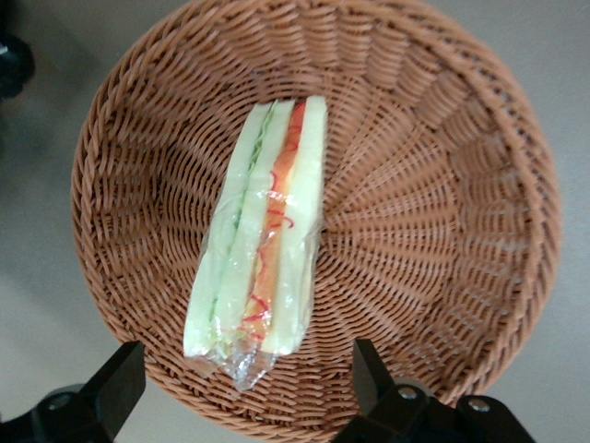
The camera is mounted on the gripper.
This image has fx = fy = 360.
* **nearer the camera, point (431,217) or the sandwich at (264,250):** The sandwich at (264,250).
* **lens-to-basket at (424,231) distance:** 23.8 cm.
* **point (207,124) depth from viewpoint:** 24.3 cm.
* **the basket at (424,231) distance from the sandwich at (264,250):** 12.4 cm.
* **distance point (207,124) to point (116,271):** 12.2 cm.
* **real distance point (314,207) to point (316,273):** 8.8 cm.
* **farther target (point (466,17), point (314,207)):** Point (466,17).
